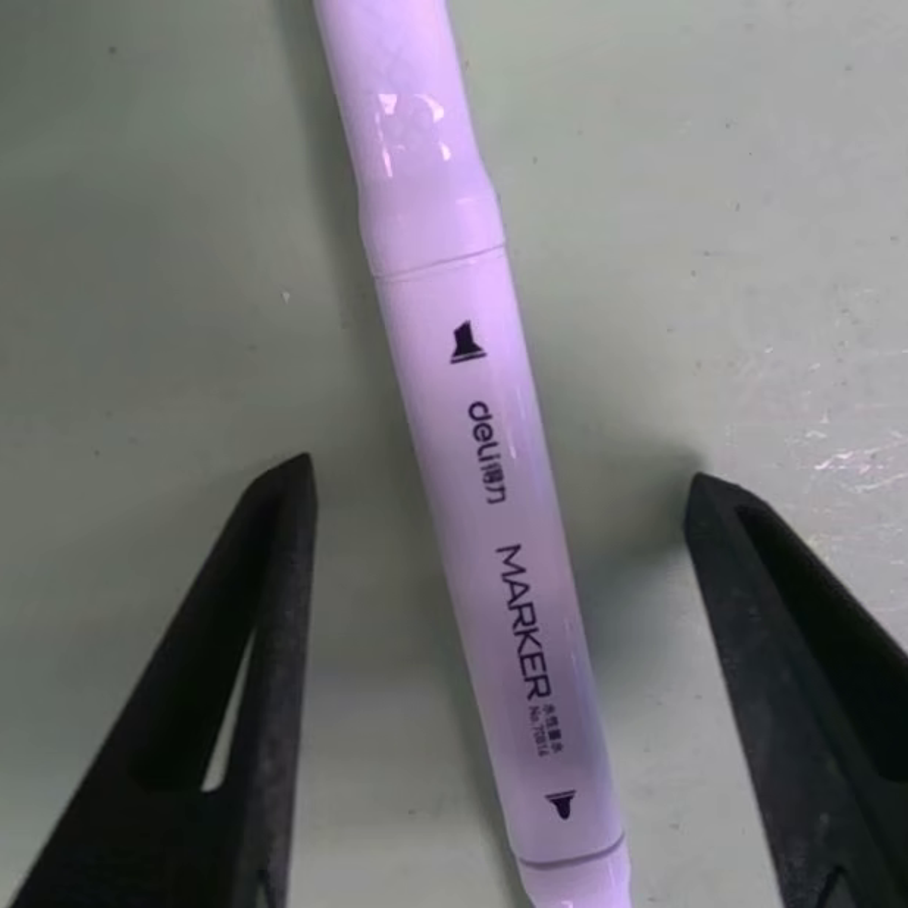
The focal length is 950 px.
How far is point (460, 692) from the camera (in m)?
0.137
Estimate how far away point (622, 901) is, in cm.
13.4
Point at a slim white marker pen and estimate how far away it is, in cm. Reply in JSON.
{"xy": [497, 586], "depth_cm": 11.5}
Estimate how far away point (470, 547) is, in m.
0.114
